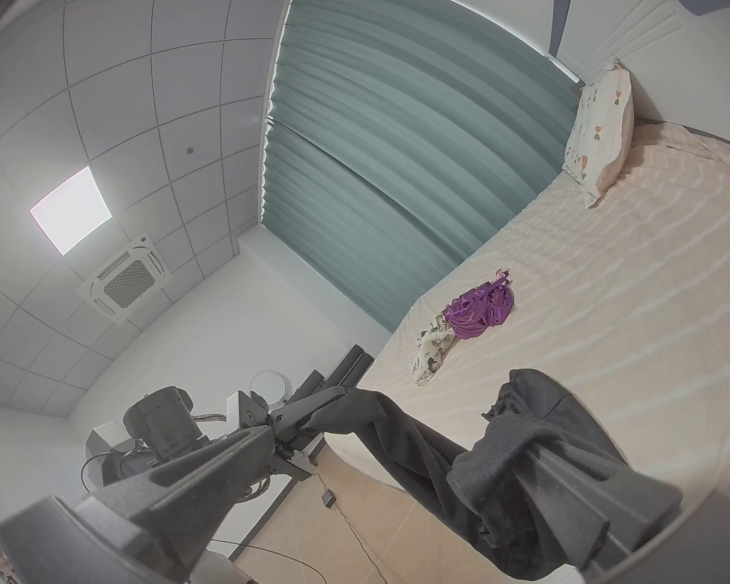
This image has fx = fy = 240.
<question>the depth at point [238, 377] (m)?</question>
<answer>2.851 m</answer>
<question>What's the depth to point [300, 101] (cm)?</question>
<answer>190.8 cm</answer>
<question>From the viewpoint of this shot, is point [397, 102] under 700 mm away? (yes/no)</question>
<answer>No</answer>
